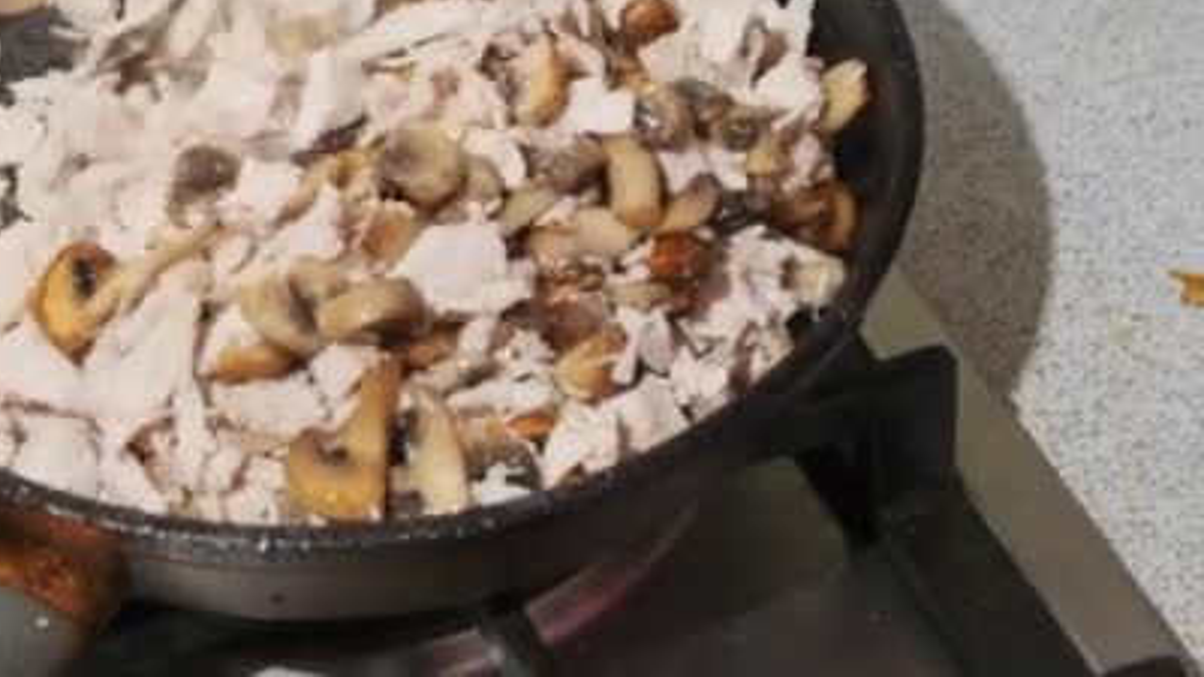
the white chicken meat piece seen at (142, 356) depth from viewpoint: 34.0 in
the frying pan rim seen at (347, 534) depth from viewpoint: 30.9 in
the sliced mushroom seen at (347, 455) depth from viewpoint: 33.1 in
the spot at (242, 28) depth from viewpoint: 37.6 in
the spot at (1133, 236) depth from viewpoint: 39.4 in
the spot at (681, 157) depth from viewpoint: 35.4 in
